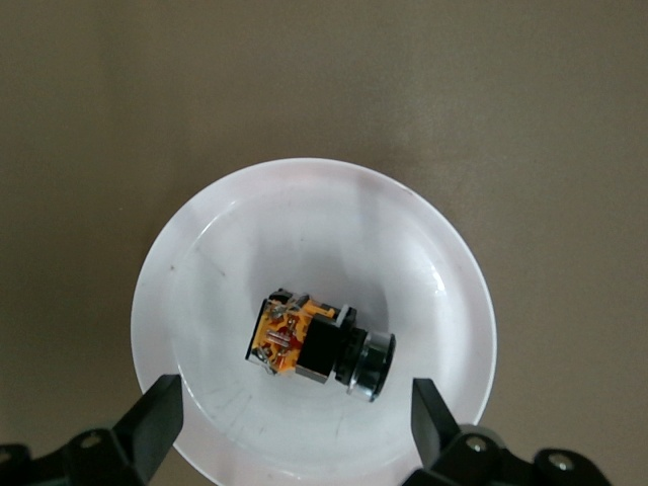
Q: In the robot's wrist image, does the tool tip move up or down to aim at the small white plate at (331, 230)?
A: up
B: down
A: A
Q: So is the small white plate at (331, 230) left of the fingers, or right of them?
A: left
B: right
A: B
